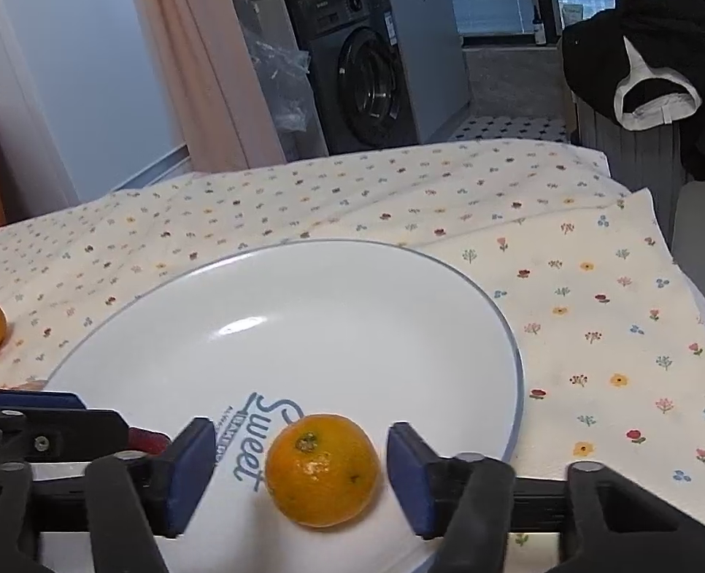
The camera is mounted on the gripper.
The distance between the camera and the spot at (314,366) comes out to 249 millimetres.
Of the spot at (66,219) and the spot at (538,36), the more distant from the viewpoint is the spot at (538,36).
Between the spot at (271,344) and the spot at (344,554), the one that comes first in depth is the spot at (344,554).
